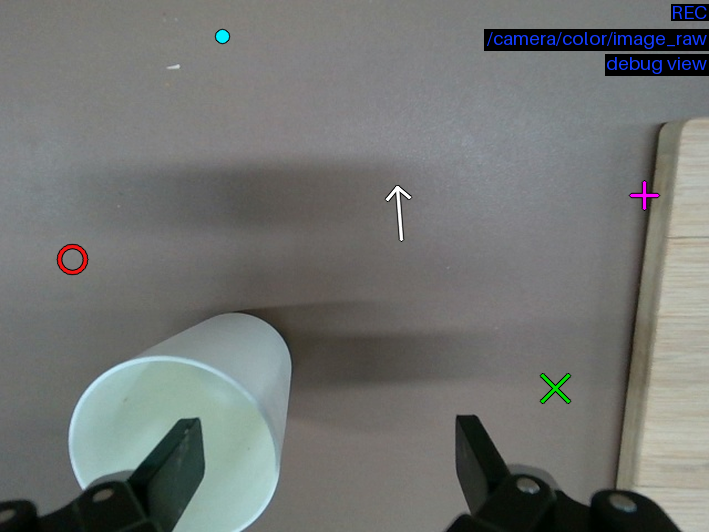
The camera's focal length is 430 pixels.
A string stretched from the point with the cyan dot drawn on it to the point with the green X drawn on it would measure 24.2 cm.
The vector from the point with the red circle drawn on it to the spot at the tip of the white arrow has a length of 17.1 cm.
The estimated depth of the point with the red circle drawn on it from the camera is 22.1 cm.
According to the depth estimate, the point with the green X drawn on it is 22.7 cm from the camera.
